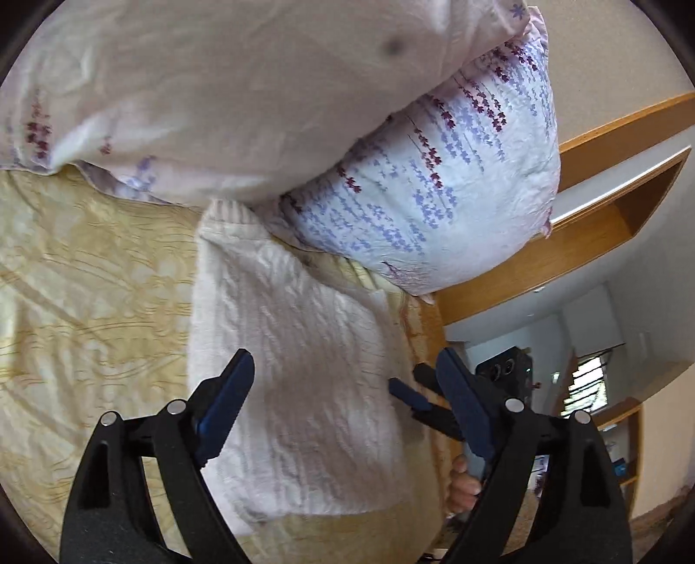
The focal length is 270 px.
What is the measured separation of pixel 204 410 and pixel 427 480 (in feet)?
1.324

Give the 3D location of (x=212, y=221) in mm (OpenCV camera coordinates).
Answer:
(-99, -46, 176)

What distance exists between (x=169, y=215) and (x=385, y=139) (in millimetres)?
205

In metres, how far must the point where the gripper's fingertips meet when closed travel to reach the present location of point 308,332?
0.072

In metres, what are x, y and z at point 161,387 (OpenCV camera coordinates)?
(-0.112, 0.063, 0.124)

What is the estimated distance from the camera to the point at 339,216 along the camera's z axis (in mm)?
275

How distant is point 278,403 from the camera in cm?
14.4

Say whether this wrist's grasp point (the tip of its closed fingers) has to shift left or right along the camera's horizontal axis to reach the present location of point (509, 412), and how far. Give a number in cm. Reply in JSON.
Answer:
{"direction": "right", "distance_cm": 5.0}

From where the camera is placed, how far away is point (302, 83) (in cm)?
11.1

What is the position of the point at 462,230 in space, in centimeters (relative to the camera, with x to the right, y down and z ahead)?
(14.6, -6.7, 30.7)

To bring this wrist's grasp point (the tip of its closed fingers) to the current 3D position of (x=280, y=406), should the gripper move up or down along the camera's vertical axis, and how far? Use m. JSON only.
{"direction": "down", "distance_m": 0.039}

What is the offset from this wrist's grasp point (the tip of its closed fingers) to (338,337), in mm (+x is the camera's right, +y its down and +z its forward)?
(-6, 11, 91)

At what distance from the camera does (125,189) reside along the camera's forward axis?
0.140 metres

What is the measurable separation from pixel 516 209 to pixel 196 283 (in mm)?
378

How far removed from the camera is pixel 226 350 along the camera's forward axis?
13.6 cm

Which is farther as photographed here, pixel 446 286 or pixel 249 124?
pixel 446 286

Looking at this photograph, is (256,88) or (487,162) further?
(487,162)

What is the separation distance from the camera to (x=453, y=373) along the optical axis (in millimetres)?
92

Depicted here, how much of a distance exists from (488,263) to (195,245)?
41.3cm

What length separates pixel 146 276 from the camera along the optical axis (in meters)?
0.142

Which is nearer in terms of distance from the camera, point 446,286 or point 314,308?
point 314,308

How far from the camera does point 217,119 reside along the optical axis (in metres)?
0.109

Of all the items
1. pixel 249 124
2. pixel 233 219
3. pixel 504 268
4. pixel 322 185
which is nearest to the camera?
pixel 249 124

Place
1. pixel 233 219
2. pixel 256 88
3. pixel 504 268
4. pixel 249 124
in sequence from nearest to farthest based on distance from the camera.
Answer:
pixel 256 88 → pixel 249 124 → pixel 233 219 → pixel 504 268

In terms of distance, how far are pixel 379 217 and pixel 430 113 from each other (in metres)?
0.126

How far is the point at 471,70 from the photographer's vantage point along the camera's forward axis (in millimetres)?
176

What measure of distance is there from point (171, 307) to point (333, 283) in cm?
19.5
